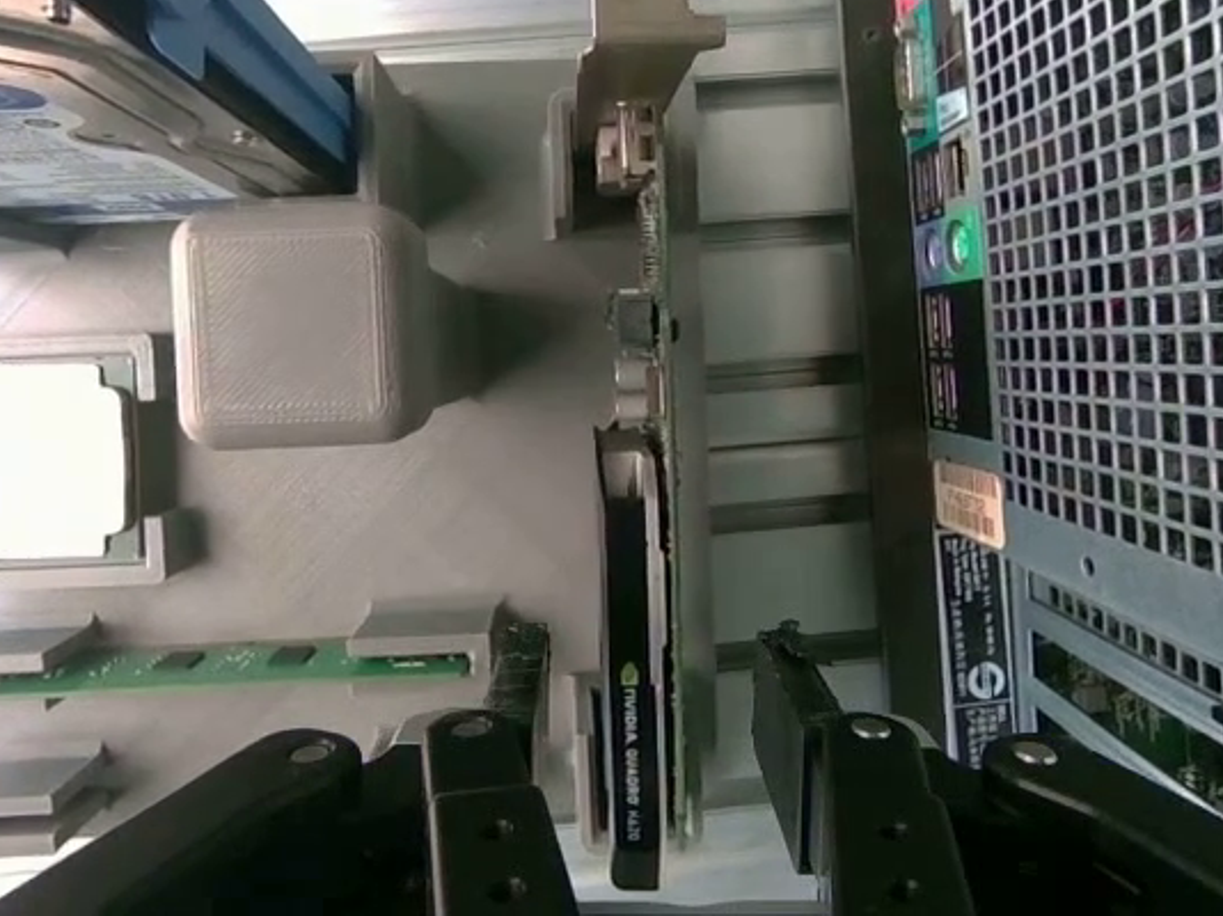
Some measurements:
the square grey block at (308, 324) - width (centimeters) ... 3.0
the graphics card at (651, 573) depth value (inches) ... 6.8
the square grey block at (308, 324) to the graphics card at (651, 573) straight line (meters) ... 0.090
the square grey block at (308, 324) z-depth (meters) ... 0.106
